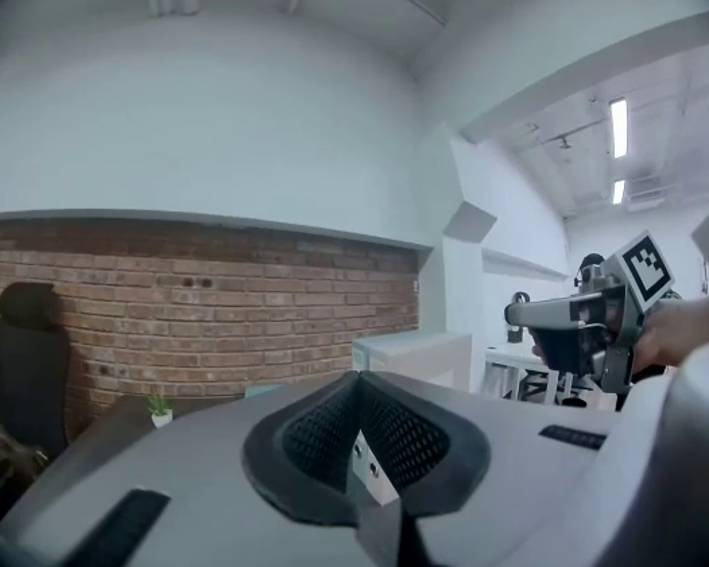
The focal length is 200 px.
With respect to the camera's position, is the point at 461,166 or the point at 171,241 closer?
the point at 171,241

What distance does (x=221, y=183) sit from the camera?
59.5 cm

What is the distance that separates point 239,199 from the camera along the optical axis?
2.050 ft

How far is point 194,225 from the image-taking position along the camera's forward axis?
65.9cm

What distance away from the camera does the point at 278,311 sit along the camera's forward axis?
2.639ft

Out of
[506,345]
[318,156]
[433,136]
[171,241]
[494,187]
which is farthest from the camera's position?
[494,187]

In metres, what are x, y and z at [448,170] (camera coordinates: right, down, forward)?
(0.511, -0.614, 0.954)

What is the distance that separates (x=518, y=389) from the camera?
1492mm

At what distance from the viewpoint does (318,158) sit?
0.776 m

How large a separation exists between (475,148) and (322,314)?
4.629 feet

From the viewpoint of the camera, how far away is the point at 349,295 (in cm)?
96.4

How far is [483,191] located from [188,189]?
1434 mm

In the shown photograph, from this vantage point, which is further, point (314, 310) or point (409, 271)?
point (409, 271)

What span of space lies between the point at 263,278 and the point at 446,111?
152.3 cm

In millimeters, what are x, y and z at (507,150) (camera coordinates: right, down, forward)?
(2061, -1776, 2018)

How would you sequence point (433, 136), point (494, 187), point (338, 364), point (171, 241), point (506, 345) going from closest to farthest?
point (171, 241) → point (338, 364) → point (433, 136) → point (506, 345) → point (494, 187)

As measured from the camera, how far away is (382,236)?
0.910 metres

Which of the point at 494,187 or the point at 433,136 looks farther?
the point at 494,187

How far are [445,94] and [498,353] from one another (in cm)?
182.0

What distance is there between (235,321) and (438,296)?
97.6 centimetres

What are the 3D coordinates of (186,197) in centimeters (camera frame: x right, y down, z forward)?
(-56.6, -28.3, 53.7)

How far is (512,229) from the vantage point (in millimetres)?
1649

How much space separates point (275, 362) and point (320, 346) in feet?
0.658
